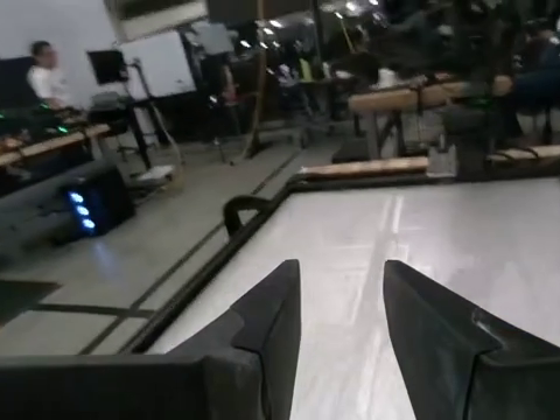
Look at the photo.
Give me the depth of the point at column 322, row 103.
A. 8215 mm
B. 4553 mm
B
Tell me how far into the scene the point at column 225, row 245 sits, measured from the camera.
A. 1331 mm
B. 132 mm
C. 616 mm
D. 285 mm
C
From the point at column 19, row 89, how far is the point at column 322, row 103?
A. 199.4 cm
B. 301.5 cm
B
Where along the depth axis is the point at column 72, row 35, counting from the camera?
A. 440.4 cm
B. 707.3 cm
A
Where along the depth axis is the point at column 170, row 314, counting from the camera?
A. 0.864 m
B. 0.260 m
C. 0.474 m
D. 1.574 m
C
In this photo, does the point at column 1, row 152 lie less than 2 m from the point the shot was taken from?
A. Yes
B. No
B
